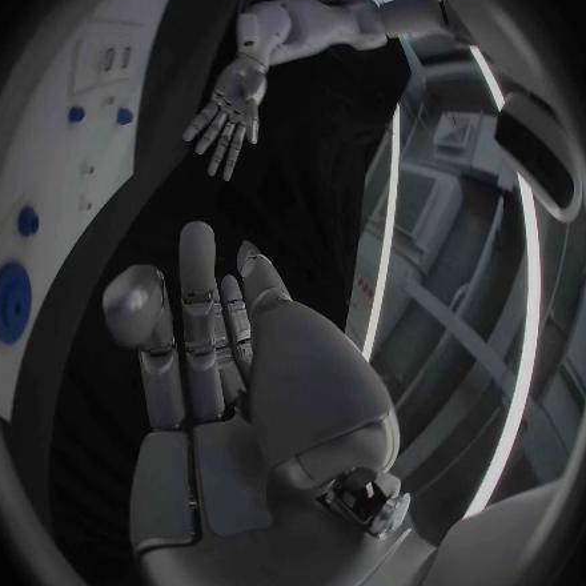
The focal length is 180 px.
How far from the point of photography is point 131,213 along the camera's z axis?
0.287m

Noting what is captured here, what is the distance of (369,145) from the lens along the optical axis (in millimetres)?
972

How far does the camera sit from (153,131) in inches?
10.00

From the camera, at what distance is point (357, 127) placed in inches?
35.75
